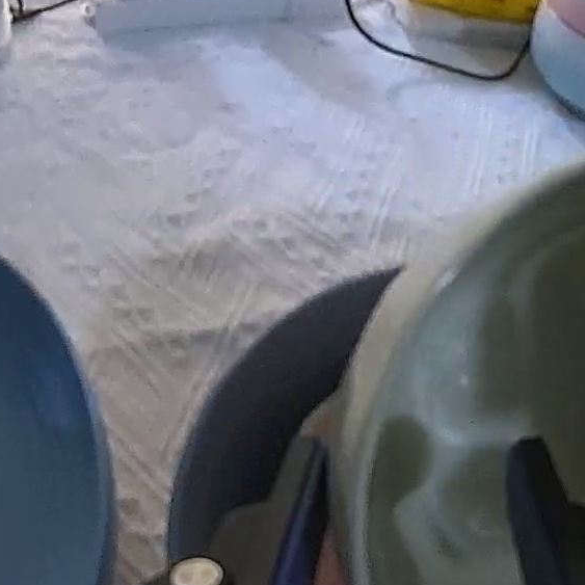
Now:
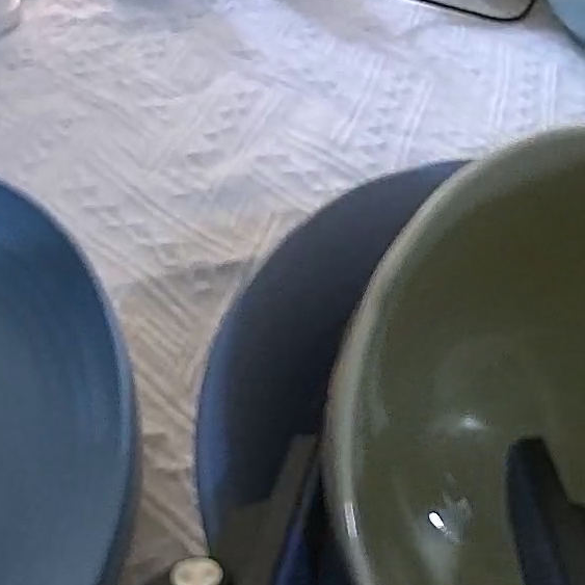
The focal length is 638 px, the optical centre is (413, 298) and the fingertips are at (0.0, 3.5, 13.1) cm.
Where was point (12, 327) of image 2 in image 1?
out of view
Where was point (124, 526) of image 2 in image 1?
out of view
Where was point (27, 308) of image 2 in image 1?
[8, 369]
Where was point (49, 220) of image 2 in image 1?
[30, 291]
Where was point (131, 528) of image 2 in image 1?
out of view
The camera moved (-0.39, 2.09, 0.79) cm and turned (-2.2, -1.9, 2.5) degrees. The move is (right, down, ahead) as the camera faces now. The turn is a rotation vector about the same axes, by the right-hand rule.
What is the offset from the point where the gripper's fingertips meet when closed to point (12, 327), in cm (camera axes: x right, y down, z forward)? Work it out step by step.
In image 1: out of view, so can't triangulate
Depth by eye ≈ 18.8 cm
Right of the camera ≈ -13.8 cm
Down from the camera ≈ 1.0 cm
From the fingertips = (right, down, depth) - fingertips = (-13.8, 1.0, 18.8) - (0.0, 3.5, 13.1) = (-13.8, -2.5, 5.7) cm
Between the fingers? no
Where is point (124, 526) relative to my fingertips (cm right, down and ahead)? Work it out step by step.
In image 1: out of view, so can't triangulate
Depth by eye ≈ 14.2 cm
Right of the camera ≈ -7.3 cm
Down from the camera ≈ 5.8 cm
From the fingertips = (right, down, depth) - fingertips = (-7.3, 5.8, 14.2) - (0.0, 3.5, 13.1) = (-7.3, 2.3, 1.1) cm
Between the fingers? no
